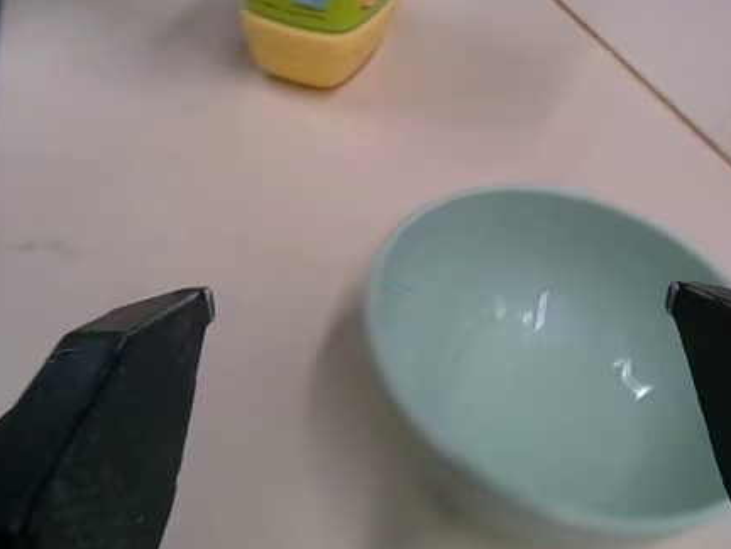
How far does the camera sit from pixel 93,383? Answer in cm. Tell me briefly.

6.9 cm from the camera.

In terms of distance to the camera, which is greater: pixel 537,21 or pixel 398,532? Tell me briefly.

Pixel 537,21 is farther.

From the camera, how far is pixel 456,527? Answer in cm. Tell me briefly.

Looks like 20.1 cm.

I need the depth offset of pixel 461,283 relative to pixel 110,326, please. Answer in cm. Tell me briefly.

By about 15.9 cm.

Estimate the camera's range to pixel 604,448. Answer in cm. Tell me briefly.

Approximately 21.7 cm.

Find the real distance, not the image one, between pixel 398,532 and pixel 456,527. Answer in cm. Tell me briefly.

About 1.7 cm.

